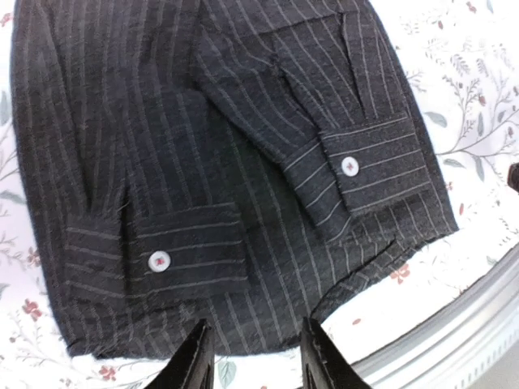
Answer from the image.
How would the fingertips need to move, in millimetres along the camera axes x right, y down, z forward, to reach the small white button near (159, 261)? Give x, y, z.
(-56, -12, 54)
